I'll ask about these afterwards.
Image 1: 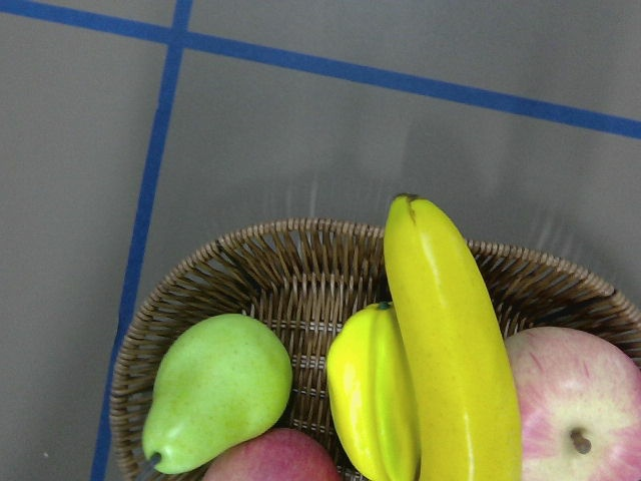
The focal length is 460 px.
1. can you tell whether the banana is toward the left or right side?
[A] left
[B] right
[B] right
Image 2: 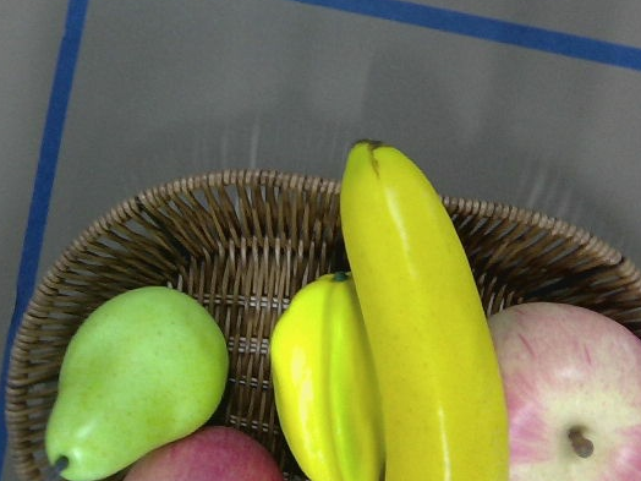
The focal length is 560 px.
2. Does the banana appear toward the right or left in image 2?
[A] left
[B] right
[B] right
